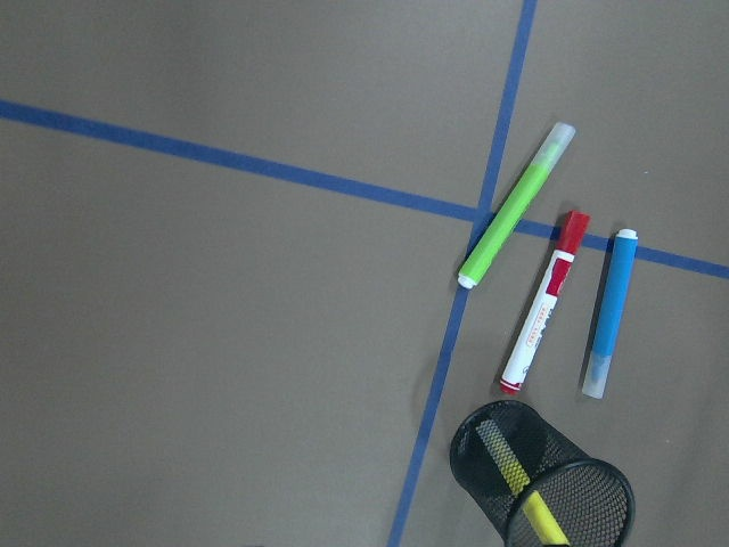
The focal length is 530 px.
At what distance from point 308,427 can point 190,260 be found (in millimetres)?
142

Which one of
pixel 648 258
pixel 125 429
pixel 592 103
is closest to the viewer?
pixel 125 429

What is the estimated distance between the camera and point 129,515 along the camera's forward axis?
353mm

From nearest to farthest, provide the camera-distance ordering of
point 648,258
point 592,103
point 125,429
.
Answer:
point 125,429 → point 592,103 → point 648,258

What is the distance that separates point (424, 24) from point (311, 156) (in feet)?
0.37

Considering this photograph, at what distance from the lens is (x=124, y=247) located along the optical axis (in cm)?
32.0

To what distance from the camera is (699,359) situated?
44.9 cm

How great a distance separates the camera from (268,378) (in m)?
0.36

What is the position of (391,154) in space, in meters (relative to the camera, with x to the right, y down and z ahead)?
(0.018, -0.080, 0.350)

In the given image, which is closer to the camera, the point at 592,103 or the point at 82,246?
the point at 82,246

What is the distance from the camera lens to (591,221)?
1.306 ft

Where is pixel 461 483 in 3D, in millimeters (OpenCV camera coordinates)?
(72, 154, 391)

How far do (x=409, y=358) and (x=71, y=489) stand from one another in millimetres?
239

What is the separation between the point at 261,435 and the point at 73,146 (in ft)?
0.71

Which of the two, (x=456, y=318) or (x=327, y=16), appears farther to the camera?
(x=456, y=318)

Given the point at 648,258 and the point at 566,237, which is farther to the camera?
the point at 648,258

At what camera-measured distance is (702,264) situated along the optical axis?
431mm

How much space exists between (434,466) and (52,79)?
1.180 feet

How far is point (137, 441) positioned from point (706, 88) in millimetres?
483

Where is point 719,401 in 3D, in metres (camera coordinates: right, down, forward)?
(0.313, 0.111, 0.464)

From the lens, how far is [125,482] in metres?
0.35

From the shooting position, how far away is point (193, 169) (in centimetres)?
32.1

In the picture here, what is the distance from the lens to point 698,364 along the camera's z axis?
0.45 m
